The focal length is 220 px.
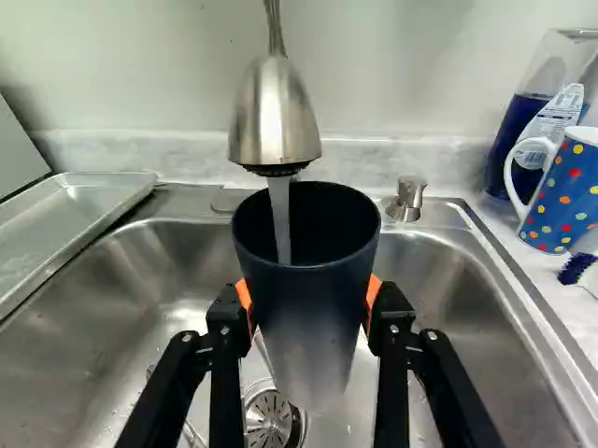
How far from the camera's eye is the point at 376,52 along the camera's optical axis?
0.322 m

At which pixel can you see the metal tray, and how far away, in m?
(65, 224), 0.353 m

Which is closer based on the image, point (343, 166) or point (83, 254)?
point (83, 254)

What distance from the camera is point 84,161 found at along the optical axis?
1.456ft

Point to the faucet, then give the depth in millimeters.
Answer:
(275, 117), 110 millimeters

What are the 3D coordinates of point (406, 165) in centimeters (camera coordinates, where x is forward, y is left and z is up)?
(39.4, -17.7, 12.1)

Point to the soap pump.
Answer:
[408, 197]

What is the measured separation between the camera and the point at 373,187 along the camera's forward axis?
0.421 m

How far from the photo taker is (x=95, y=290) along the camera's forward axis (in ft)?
1.007

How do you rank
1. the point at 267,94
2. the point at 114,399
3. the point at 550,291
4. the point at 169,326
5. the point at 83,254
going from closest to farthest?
the point at 267,94 < the point at 550,291 < the point at 83,254 < the point at 114,399 < the point at 169,326

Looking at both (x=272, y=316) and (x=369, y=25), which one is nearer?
(x=272, y=316)

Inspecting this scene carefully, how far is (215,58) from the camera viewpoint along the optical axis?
13.51 inches

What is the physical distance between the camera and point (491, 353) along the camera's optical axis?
0.240 metres

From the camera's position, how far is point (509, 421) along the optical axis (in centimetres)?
20.3

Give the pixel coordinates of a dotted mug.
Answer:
(562, 190)

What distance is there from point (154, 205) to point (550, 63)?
61.0cm

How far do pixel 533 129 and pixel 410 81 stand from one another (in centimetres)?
17.7

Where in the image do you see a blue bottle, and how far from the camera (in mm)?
(509,138), 297 mm

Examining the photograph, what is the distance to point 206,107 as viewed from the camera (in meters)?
0.390

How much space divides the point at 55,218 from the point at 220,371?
0.481 metres

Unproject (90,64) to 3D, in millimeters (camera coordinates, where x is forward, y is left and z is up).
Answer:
(359, 365, 285)

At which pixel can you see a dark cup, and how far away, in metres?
(307, 317), 0.110 metres

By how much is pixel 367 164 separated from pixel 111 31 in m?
0.458
